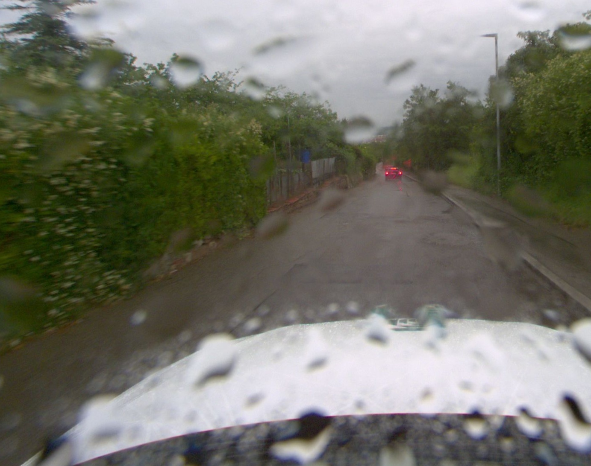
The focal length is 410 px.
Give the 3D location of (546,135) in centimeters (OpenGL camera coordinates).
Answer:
(638, 238, -926)

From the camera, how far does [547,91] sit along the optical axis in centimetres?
847

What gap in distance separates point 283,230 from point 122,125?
5.48 metres

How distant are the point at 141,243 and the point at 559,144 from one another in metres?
8.51

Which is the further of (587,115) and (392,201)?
(392,201)

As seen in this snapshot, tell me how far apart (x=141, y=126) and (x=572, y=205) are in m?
7.56

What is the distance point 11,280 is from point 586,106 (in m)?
8.88

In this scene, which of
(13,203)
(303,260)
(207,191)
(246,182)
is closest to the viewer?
(13,203)

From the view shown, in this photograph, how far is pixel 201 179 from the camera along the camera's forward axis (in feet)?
25.5

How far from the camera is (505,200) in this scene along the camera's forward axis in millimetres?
12920

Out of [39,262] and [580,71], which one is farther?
[580,71]

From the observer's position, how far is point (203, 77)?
34017mm

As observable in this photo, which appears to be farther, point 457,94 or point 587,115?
point 457,94

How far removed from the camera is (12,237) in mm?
4525

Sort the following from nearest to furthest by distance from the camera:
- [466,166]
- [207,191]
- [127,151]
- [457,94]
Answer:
[127,151]
[207,191]
[466,166]
[457,94]

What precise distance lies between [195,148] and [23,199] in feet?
11.3

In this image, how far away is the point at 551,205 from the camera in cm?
852

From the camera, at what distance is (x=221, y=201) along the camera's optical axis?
8619mm

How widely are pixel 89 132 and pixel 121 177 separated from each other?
3.19ft

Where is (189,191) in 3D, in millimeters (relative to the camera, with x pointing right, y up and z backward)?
(-1667, 725, -7542)

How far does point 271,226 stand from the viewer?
1120cm

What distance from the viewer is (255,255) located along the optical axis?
7.59m

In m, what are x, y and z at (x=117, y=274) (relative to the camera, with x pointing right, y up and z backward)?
(-1.98, -0.42, -5.73)
